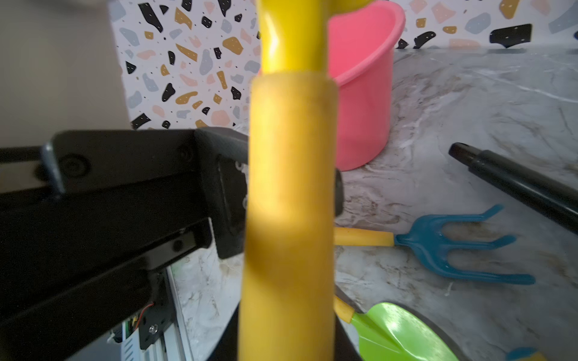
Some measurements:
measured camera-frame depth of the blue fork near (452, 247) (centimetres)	23.7
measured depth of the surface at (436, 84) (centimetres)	39.0
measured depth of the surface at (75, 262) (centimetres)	7.1
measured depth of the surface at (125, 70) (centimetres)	51.0
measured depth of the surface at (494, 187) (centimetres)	25.5
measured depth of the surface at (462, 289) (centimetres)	21.8
